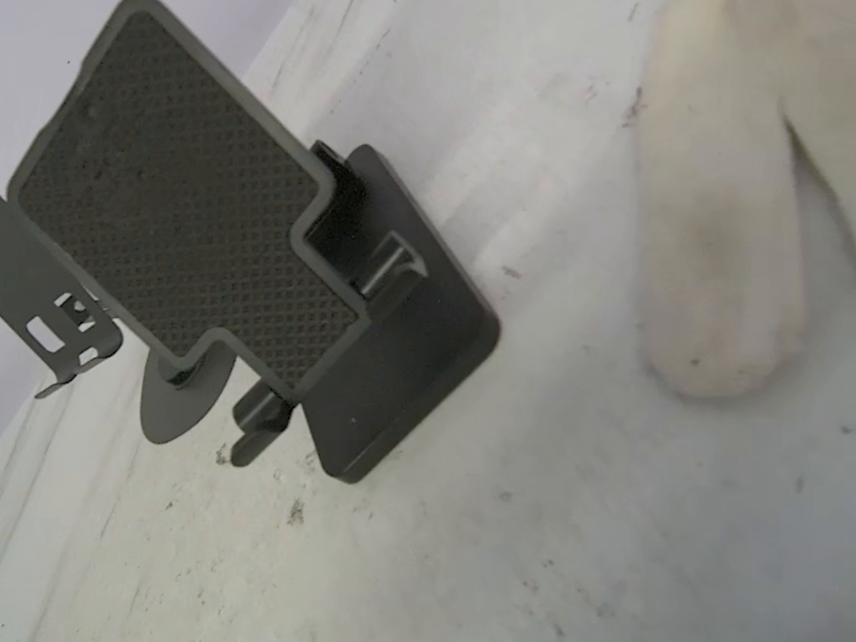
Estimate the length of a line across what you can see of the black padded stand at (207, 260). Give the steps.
Actual size ≈ 12.6 cm
Endpoints: (53, 116), (399, 441)
Apparent size = √((399 − 53)² + (441 − 116)²) = 475 px
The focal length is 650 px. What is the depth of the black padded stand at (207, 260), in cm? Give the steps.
Depth = focal length × actual size ÷ apparent size = 650 × 12.6 ÷ 475 = 17.2 cm
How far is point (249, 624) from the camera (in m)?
0.21
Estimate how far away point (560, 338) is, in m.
0.17
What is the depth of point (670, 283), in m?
0.15
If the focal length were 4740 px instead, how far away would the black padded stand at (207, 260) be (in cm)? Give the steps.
Depth = focal length × actual size ÷ apparent size = 4740 × 12.6 ÷ 475 = 125.7 cm
